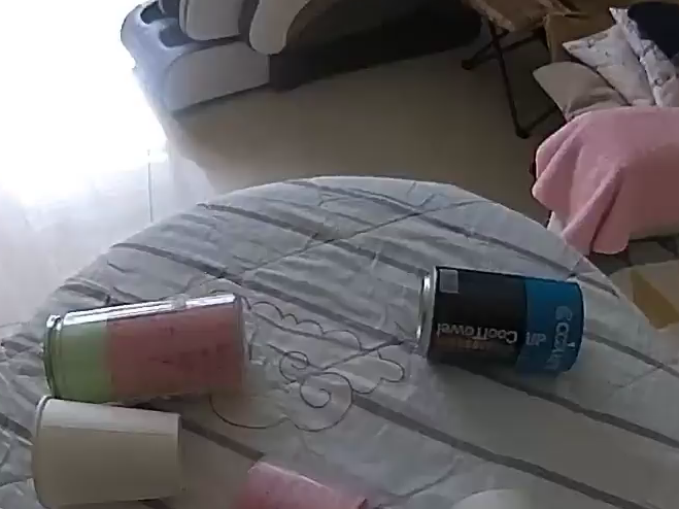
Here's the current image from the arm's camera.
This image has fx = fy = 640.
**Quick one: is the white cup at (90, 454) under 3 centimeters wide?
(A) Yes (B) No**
(B)

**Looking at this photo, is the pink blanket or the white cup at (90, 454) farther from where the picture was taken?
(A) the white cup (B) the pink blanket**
(B)

